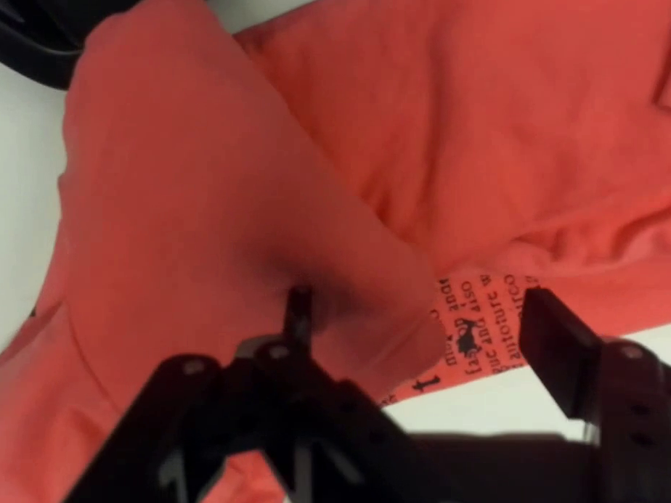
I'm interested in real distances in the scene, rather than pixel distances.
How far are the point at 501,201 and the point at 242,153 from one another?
97 millimetres

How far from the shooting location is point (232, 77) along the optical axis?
6.74 inches

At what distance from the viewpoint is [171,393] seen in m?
0.105

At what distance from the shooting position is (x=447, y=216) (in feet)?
0.686

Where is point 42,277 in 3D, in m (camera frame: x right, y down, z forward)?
(-0.137, 0.012, 0.244)

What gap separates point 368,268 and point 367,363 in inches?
1.25

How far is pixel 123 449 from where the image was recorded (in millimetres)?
89

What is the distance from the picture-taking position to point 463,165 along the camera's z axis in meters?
0.202

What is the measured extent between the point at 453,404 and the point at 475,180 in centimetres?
10.8

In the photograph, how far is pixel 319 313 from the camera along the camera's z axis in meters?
0.168

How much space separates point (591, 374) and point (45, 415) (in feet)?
0.666

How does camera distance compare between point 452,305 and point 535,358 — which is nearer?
point 535,358

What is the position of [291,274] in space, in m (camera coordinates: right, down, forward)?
(-0.014, 0.007, 0.169)

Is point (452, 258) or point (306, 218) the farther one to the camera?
point (452, 258)

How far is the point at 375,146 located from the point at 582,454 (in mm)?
144

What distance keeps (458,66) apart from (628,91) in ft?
0.189

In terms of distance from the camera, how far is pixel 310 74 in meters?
0.213

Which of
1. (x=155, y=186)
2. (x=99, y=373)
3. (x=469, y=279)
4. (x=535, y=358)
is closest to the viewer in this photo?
(x=535, y=358)

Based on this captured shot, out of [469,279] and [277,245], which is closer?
[277,245]

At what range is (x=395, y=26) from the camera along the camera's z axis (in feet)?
0.668

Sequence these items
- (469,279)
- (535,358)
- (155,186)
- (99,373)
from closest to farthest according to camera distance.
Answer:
1. (535,358)
2. (155,186)
3. (99,373)
4. (469,279)

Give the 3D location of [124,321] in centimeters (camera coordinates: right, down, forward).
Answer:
(-8.0, 2.7, 20.0)

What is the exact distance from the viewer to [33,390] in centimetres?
21.5
